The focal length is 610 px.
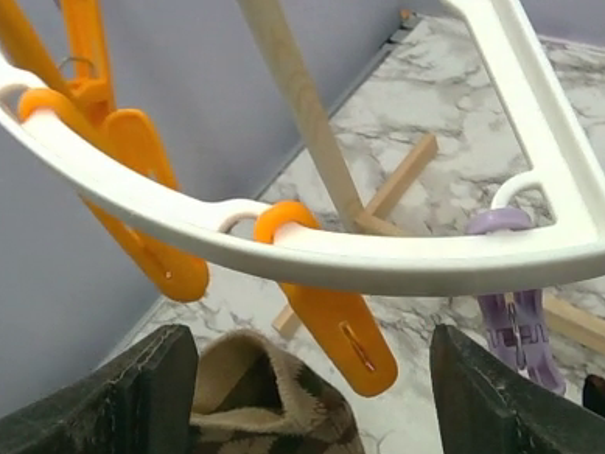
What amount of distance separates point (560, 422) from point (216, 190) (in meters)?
0.686

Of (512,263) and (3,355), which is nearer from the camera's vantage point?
(512,263)

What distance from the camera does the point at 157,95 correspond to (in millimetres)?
644

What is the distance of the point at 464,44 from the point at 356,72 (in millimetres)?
156

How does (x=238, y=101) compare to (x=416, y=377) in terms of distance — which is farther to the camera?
(x=238, y=101)

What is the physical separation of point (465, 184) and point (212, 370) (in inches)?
19.01

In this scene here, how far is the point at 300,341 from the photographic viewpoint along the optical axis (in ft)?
1.957

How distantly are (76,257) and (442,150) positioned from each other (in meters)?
0.409

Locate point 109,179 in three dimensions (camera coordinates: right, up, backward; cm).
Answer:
(-4.0, 1.0, -12.8)

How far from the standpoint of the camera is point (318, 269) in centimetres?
12.0

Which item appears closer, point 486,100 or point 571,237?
point 571,237

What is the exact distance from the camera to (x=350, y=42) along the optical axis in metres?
0.828

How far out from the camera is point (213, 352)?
0.211 m

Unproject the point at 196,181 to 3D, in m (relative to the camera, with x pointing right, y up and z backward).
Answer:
(-0.123, 0.053, -0.723)

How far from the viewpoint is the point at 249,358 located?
0.710 feet

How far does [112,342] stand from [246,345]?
55.1 centimetres

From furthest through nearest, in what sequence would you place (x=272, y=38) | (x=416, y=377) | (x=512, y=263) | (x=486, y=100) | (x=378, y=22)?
(x=378, y=22), (x=486, y=100), (x=416, y=377), (x=272, y=38), (x=512, y=263)

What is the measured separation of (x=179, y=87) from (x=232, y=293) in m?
0.225

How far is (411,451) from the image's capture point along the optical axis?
49.5cm

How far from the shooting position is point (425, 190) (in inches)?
25.73

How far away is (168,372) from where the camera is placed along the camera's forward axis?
0.125m

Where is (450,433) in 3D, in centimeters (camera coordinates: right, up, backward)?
(3.0, -4.2, -11.9)

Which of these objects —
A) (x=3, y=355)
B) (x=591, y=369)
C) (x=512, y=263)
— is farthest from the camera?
(x=3, y=355)
